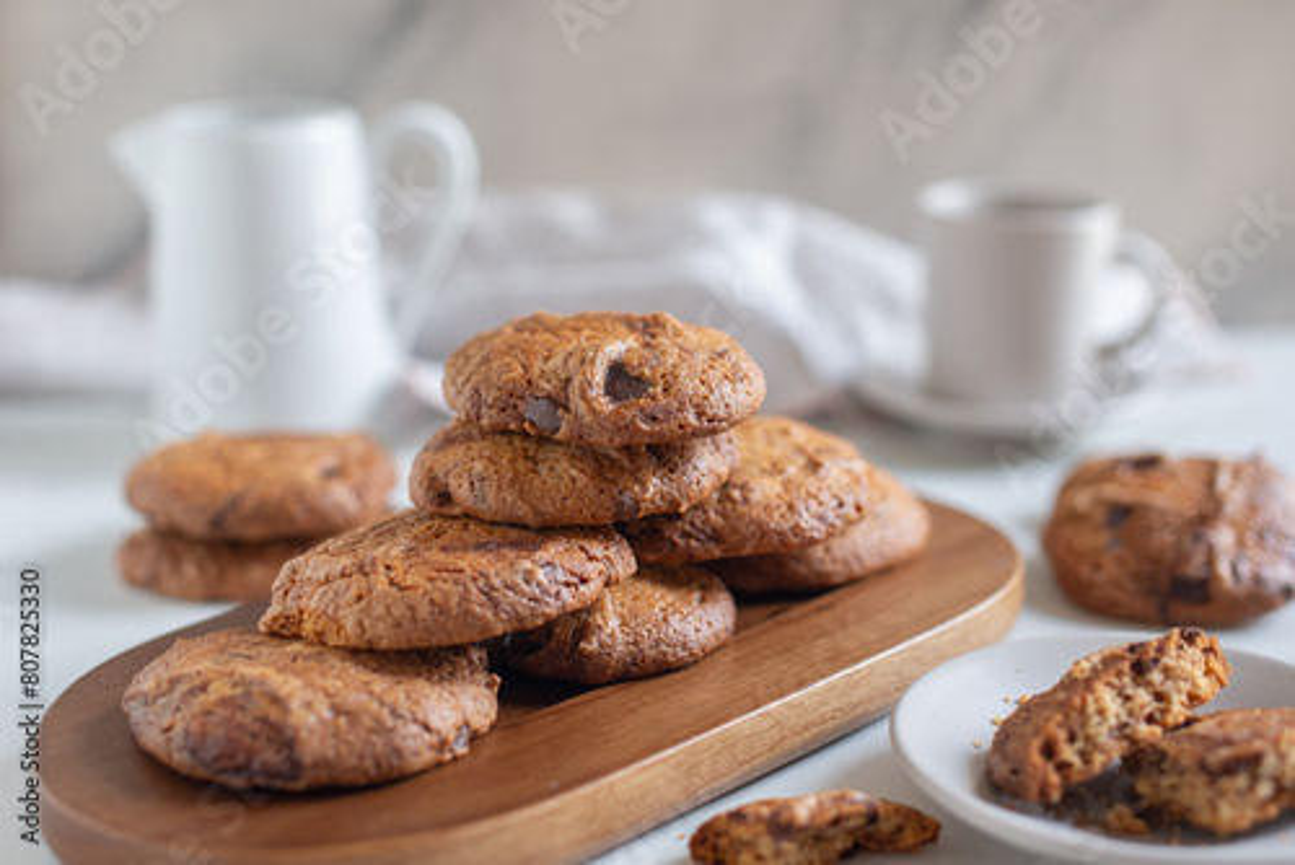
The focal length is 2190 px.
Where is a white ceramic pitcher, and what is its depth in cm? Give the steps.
Location: (286, 257)
Endpoints: (190, 433), (358, 117)
Apparent size = √((358 - 190)² + (433 - 117)²) = 358 px
Real size ≈ 11.9 cm
Distance from the camera = focal length × real size / apparent size = 2190 × 11.9 / 358 = 72.8 cm
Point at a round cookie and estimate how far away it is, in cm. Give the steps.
Location: (441, 581)
Endpoints: (270, 602), (633, 560)
Apparent size = √((633 - 270)² + (602 - 560)²) = 365 px
Real size ≈ 8.5 cm
Distance from the camera = focal length × real size / apparent size = 2190 × 8.5 / 365 = 51.0 cm
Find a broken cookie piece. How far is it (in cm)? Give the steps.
Location: (1104, 713)
Endpoints: (990, 780), (1218, 646)
Apparent size = √((1218 - 990)² + (780 - 646)²) = 264 px
Real size ≈ 6.0 cm
Distance from the camera = focal length × real size / apparent size = 2190 × 6.0 / 264 = 49.8 cm
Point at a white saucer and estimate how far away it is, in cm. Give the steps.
Location: (993, 413)
Endpoints: (855, 394), (1143, 410)
Apparent size = √((1143 - 855)² + (410 - 394)²) = 288 px
Real size ≈ 9.9 cm
Distance from the camera = focal length × real size / apparent size = 2190 × 9.9 / 288 = 75.3 cm
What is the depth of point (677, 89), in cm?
92.4
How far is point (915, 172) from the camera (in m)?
0.956
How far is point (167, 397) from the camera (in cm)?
73.7
